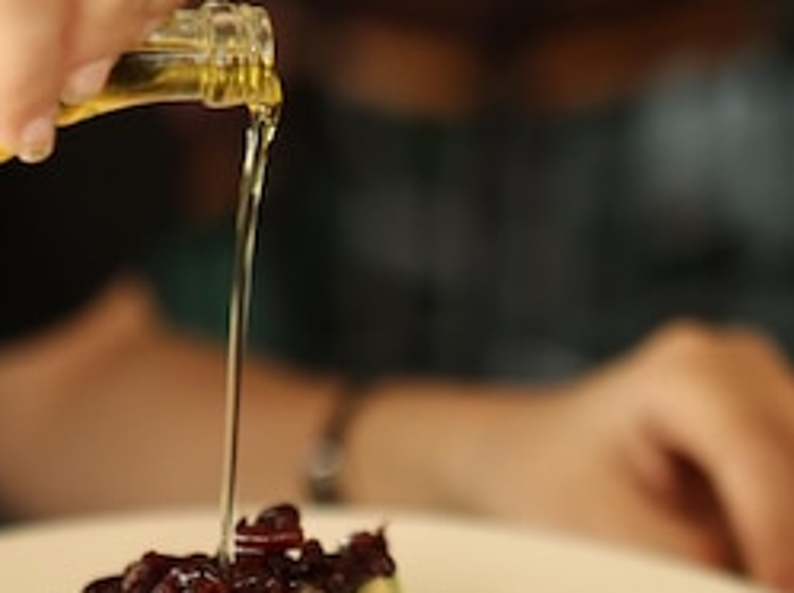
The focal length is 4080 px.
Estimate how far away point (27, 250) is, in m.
1.007
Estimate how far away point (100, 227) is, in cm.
101.4
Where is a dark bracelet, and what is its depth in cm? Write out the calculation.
Pixel: (333, 447)
Edges: (317, 505), (349, 384)
Apparent size = √((349 - 317)² + (505 - 384)²) = 125 px
Physical size ≈ 2.9 cm
Distance = focal length × physical size / apparent size = 4080 × 2.9 / 125 = 94.7 cm
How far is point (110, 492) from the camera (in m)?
1.006
